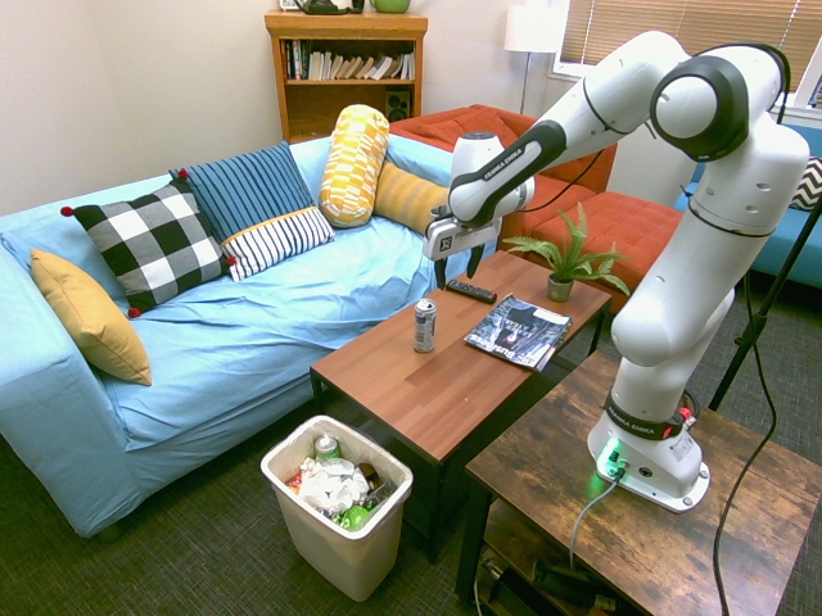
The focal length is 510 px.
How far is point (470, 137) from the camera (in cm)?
97.4
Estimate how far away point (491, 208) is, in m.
0.893
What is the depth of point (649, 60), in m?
0.666
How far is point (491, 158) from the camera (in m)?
0.966
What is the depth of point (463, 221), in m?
0.928
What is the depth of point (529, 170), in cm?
81.2
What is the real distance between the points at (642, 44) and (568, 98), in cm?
12.4
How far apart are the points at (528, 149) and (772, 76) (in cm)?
31.4
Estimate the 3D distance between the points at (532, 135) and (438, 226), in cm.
31.3
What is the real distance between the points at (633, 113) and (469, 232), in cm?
45.0
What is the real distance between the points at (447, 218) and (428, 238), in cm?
5.6
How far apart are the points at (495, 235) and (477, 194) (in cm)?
29.1
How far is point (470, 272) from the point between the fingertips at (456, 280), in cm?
4.1
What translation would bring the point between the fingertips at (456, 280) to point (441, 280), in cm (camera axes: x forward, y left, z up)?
-4.0, 3.9, -0.2
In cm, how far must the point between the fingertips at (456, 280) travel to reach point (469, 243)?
11.1
